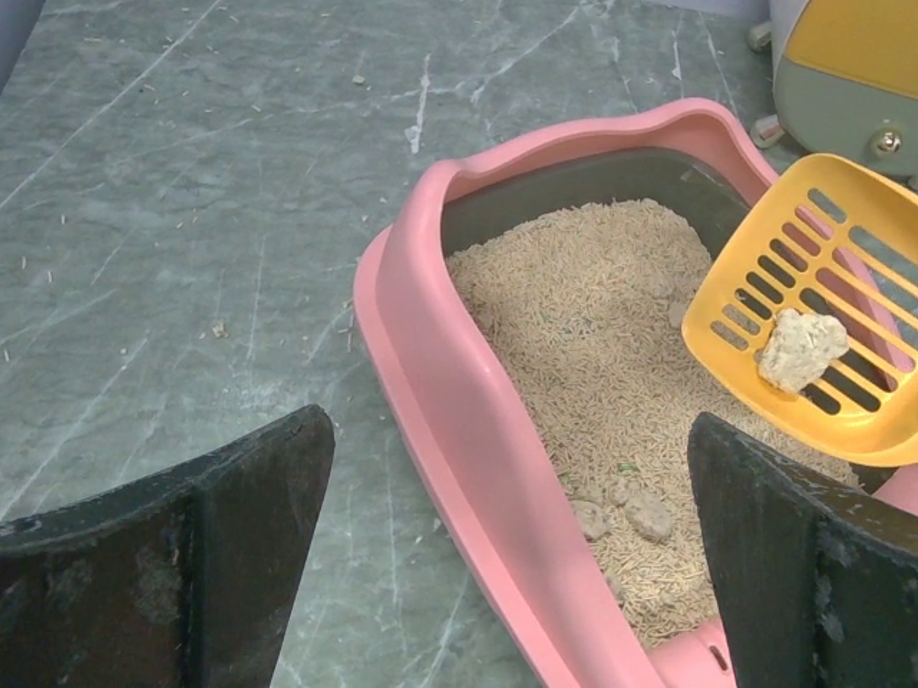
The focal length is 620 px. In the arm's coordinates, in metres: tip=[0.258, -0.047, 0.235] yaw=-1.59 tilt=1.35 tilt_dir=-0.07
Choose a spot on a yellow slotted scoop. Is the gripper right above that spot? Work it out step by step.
Yellow slotted scoop: at (836, 218)
Going straight down, the gripper lands at: (445, 536)
Offset right in the picture ≈ 0.148 m
Offset up in the picture ≈ 0.119 m
Picture right, in the arm's axes = (cos(yaw), sin(yaw)) = (cos(-1.59), sin(-1.59)) = (-0.019, -1.000)
Picture up, in the arm's axes = (-sin(yaw), cos(yaw)) = (1.000, -0.019)
Move = offset right × picture right + offset up × picture up = 0.148 × (-0.019, -1.000) + 0.119 × (1.000, -0.019) = (0.116, -0.150) m
New position = tip + move = (0.258, -0.047) + (0.116, -0.150) = (0.374, -0.197) m
Distance to move = √(0.116² + (-0.150)²) = 0.190 m
Lined up (within 0.02 m)? 0.190 ≥ 0.02, so no
